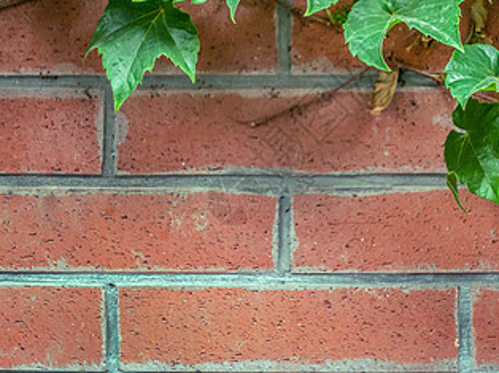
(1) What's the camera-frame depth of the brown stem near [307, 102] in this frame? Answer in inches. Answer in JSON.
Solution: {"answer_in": 23.7}
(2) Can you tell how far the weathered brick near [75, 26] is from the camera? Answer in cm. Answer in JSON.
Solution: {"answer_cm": 59.9}
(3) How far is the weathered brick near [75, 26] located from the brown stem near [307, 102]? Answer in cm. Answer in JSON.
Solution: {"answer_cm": 17.1}
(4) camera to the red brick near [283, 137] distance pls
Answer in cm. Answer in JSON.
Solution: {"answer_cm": 60.4}
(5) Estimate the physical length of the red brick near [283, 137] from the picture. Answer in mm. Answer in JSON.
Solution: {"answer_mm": 233}
